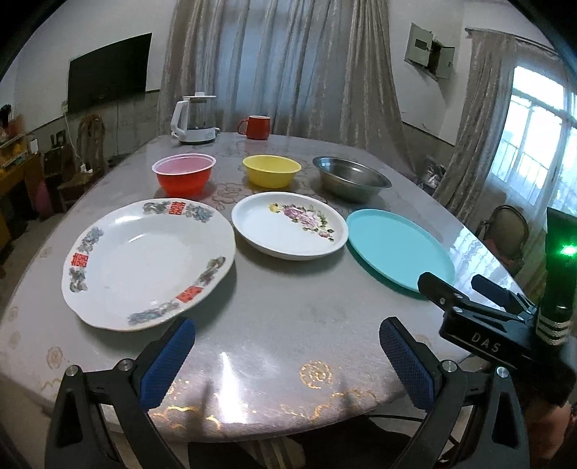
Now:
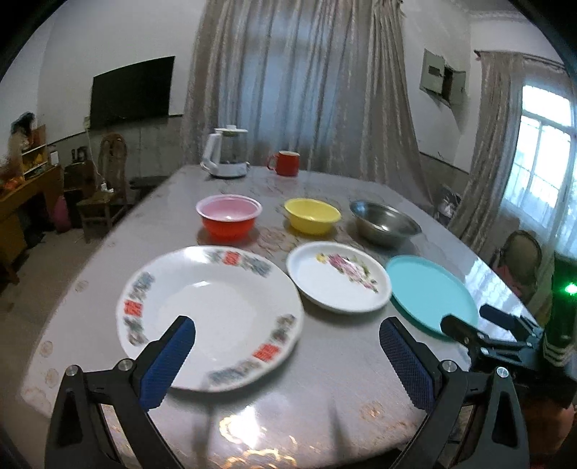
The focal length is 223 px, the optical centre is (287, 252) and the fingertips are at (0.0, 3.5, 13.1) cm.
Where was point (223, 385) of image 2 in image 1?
[138, 325]
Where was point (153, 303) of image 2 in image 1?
[99, 255]
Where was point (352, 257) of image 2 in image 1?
[308, 207]
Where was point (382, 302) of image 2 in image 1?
[336, 248]
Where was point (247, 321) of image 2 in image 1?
[183, 266]
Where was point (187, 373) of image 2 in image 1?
[114, 316]
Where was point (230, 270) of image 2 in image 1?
[174, 219]
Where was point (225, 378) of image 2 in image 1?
[143, 319]
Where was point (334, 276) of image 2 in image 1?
[286, 225]
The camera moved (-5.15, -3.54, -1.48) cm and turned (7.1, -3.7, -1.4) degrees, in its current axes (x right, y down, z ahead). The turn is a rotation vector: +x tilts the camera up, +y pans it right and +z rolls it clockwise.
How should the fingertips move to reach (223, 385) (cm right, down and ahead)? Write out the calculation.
In image 1: (138, 325)
Lens distortion: too large to triangulate
Estimated depth ≈ 14.0 cm
Right of the camera ≈ -4.8 cm
Down from the camera ≈ 9.9 cm
From the fingertips = (right, down, depth) − fingertips = (-4.8, 9.9, 14.0) − (0.0, 3.5, 13.1) = (-4.8, 6.4, 0.9) cm
Would closing now pinch that exact spot? no
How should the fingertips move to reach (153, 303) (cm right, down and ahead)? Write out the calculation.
In image 1: (99, 255)
Lens distortion: too large to triangulate
Estimated depth ≈ 21.3 cm
Right of the camera ≈ -15.2 cm
Down from the camera ≈ 5.7 cm
From the fingertips = (right, down, depth) − fingertips = (-15.2, 5.7, 21.3) − (0.0, 3.5, 13.1) = (-15.2, 2.2, 8.2) cm
Would closing now pinch that exact spot? no
